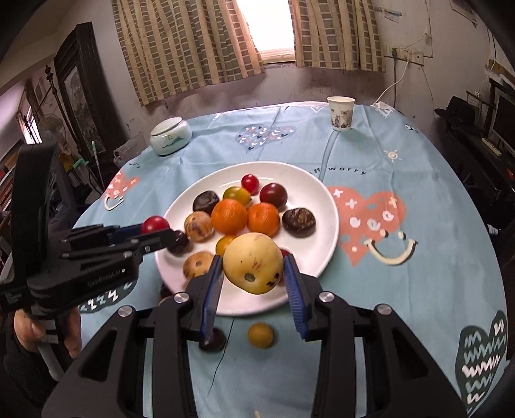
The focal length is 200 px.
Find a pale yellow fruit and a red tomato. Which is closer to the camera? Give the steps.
Pale yellow fruit: pixel (253, 258), depth ≈ 10.9 cm
Red tomato: pixel (154, 224), depth ≈ 17.7 cm
Depths: 10.9 < 17.7
Closer to the camera: pale yellow fruit
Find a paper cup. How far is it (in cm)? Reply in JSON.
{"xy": [342, 106], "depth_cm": 39.8}
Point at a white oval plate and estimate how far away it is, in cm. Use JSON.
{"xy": [313, 251], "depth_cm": 23.1}
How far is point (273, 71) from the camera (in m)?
0.91
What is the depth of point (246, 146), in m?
0.48
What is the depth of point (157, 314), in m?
0.06
